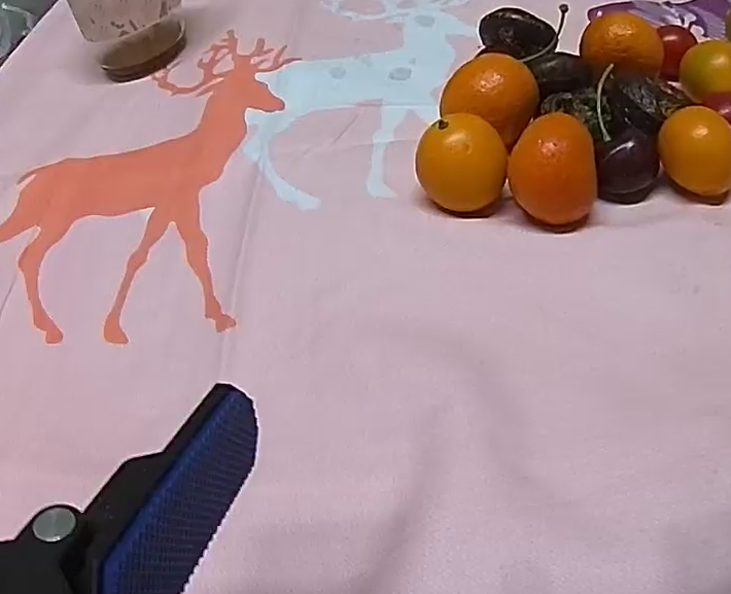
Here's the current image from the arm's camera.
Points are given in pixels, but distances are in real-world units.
- Give me the direct distance from the spot at (x=335, y=447) to the spot at (x=324, y=59).
- 248 mm
- If I drew a straight line from the spot at (x=451, y=325) to the spot at (x=144, y=540), how long would it be?
- 154 mm
- Range to the spot at (x=150, y=342)?
- 242 mm
- Which has the larger depth value, the spot at (x=451, y=325) or the spot at (x=324, y=59)?
- the spot at (x=324, y=59)
- Could you tell me how far apart the spot at (x=150, y=342) and the spot at (x=321, y=167) really are?
- 113 mm
- Let me know the depth of the spot at (x=571, y=284).
- 222 mm
